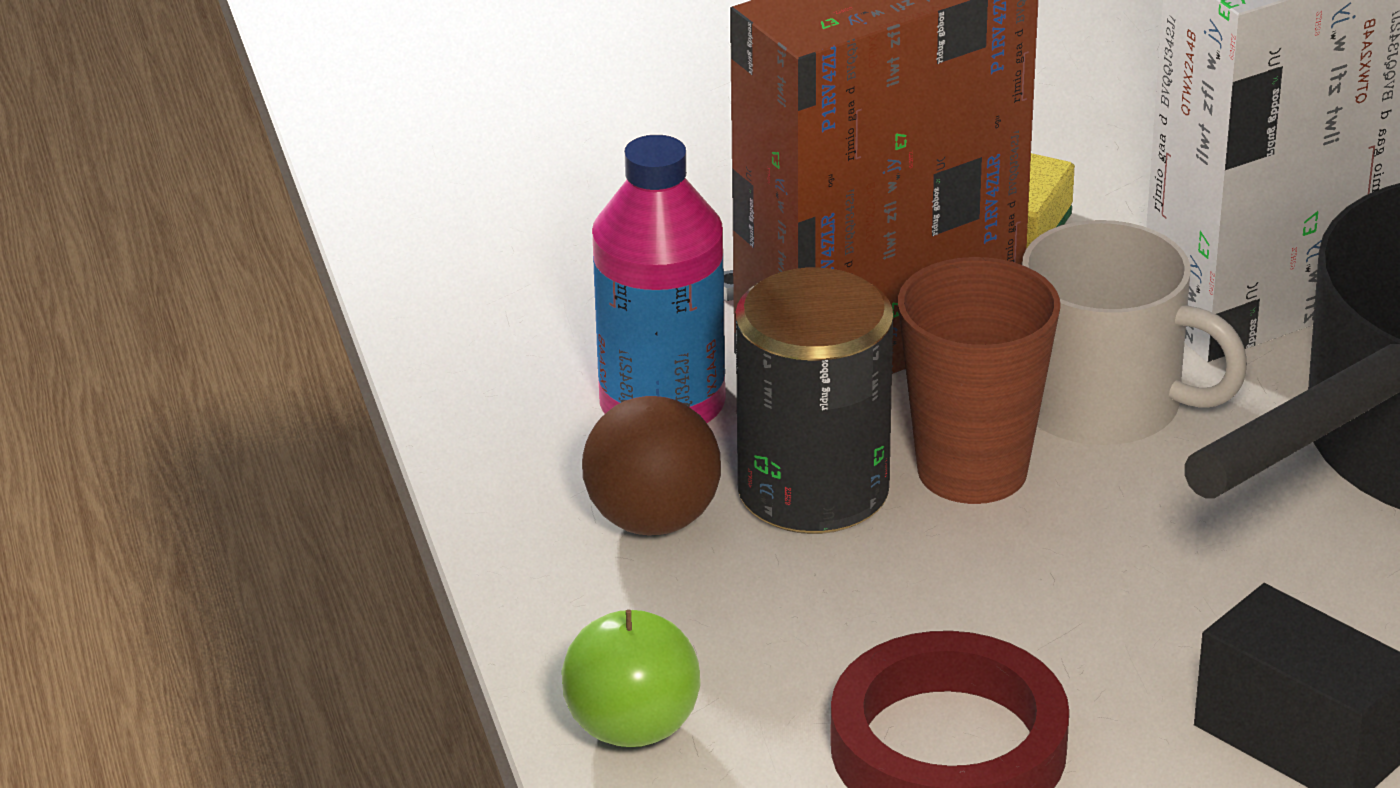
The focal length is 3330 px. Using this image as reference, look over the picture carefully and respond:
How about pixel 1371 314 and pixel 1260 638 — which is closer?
pixel 1260 638

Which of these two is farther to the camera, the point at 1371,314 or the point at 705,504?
the point at 1371,314

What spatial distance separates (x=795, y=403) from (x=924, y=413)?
0.250 ft

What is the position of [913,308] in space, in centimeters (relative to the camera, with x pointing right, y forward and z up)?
(10.3, 160.4, 4.1)

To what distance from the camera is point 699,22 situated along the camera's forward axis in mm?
2008

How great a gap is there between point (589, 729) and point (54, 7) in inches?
89.31

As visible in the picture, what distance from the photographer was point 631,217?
1.612m

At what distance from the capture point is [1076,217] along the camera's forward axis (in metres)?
1.826

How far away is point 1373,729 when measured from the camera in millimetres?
1423

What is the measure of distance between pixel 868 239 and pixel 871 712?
272mm

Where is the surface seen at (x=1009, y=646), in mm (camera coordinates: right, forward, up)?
(139, 1496, -113)

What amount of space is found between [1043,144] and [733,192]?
0.287m

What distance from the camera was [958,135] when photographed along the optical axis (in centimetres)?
164.7

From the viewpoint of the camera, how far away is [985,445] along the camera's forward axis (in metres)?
1.594

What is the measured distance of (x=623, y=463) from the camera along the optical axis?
5.129 ft

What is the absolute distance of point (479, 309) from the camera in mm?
1763
